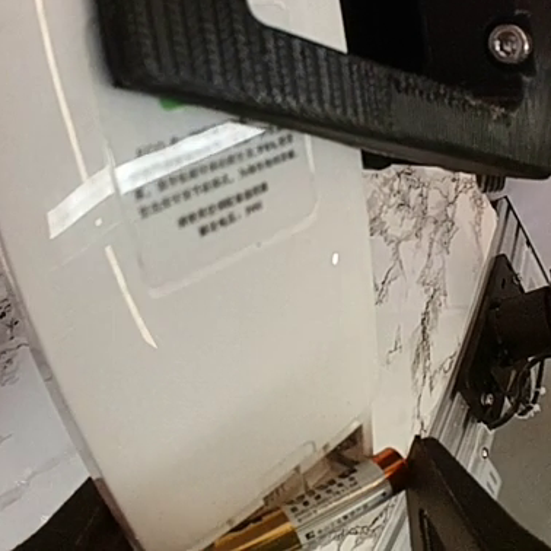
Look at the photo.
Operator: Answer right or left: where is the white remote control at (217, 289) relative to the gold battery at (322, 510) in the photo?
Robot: left
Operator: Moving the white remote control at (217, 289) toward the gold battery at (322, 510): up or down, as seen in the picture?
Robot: down
